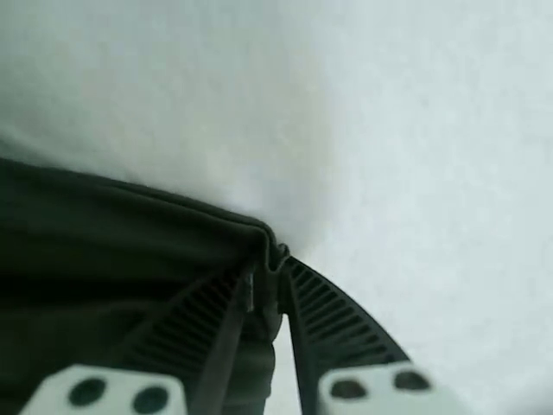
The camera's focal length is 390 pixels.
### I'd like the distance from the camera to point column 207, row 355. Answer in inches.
3.4 inches.

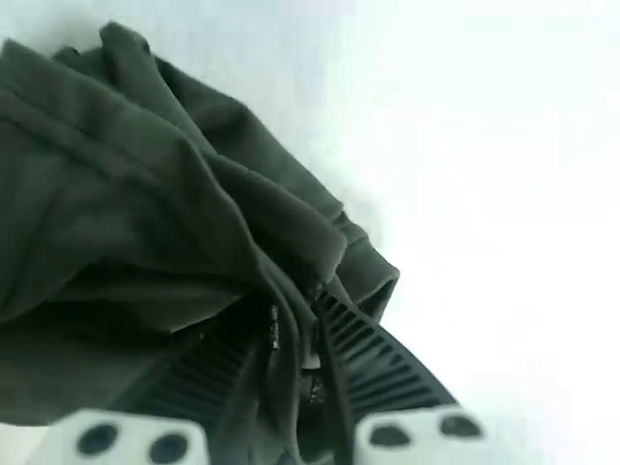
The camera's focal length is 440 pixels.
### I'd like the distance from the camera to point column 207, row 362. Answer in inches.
3.8 inches.

